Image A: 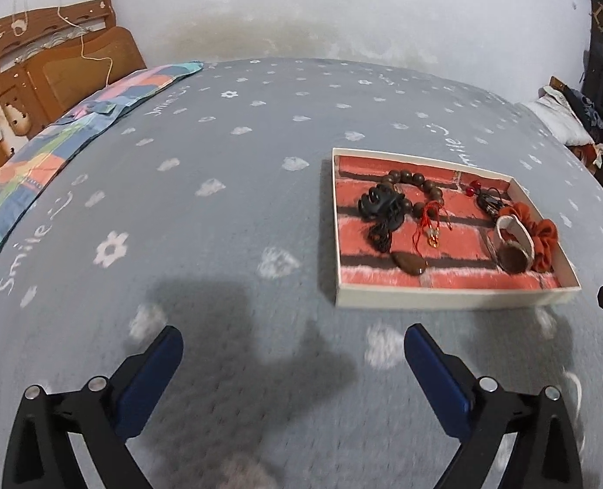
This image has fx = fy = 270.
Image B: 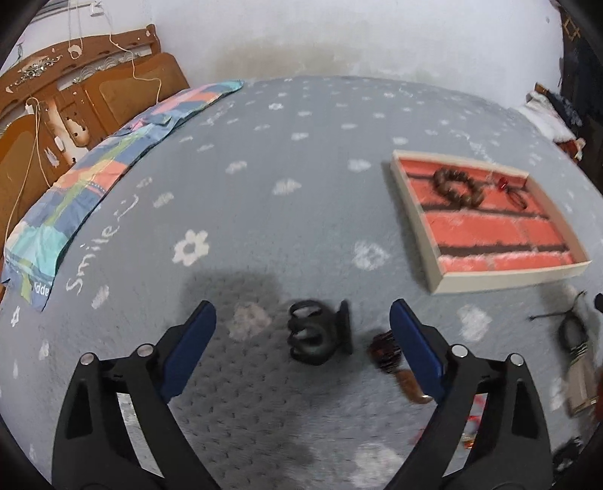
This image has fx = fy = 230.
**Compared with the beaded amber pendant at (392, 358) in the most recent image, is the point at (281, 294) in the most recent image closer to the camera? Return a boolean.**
False

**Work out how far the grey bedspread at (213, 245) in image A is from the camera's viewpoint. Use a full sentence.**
The distance from the camera to the grey bedspread at (213, 245) in image A is 27.9 centimetres.

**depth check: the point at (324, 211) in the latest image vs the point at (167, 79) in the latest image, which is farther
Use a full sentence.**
Between the point at (324, 211) in the latest image and the point at (167, 79) in the latest image, the more distant from the lens is the point at (167, 79) in the latest image.

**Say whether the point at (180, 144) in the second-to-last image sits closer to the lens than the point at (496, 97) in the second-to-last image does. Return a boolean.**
True

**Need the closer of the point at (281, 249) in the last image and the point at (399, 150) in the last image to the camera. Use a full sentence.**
Comparing the point at (281, 249) in the last image with the point at (399, 150) in the last image, the nearer to the camera is the point at (281, 249) in the last image.

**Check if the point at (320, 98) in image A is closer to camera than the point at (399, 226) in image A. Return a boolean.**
False

